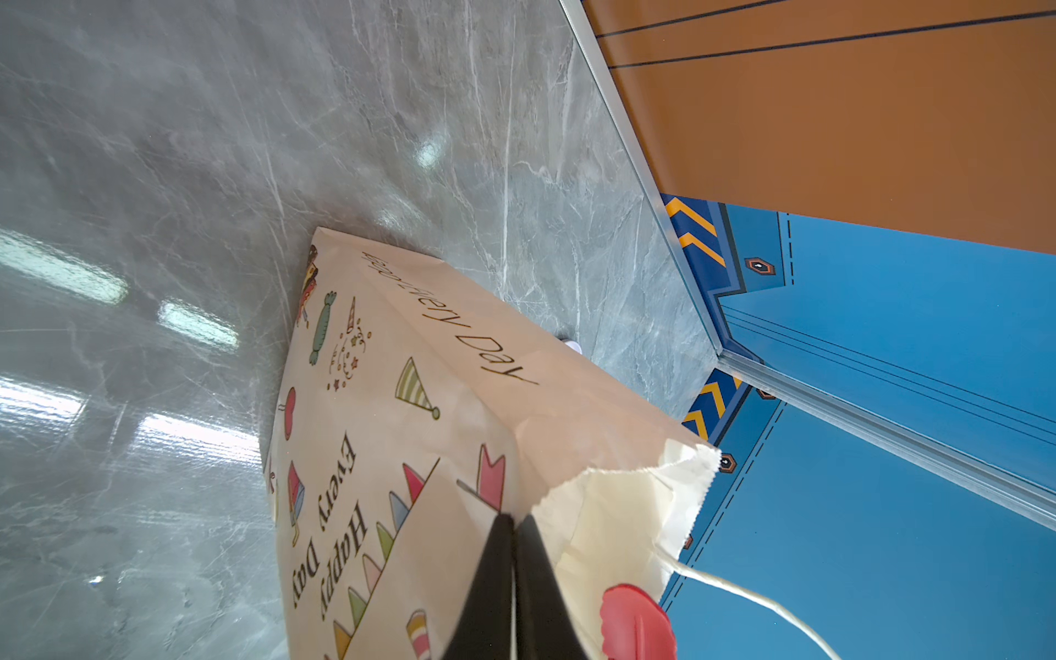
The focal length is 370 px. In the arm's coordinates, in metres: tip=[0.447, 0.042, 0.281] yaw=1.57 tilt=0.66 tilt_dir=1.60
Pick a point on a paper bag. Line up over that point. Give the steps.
Paper bag: at (445, 418)
Spot straight below the gripper: (353, 329)
Gap right in the picture ≈ 0.000 m
Gap up in the picture ≈ 0.013 m (measured parallel to the ground, though from here the point appears below the landing spot)
Picture right, in the arm's axes = (cos(yaw), sin(yaw)) = (cos(1.57), sin(1.57)) = (0.001, 1.000)
Picture up, in the arm's axes = (-sin(yaw), cos(yaw)) = (-1.000, 0.001)
Move = gap right × picture right + gap up × picture up = 0.000 × (0.001, 1.000) + 0.013 × (-1.000, 0.001) = (-0.013, 0.000) m
Target = tip + move = (0.447, 0.042) + (-0.013, 0.000) = (0.434, 0.042) m
Length of the move = √((-0.013)² + 0.000²) = 0.013 m
Lined up before moving (within 0.02 m)? 0.013 < 0.02, so yes
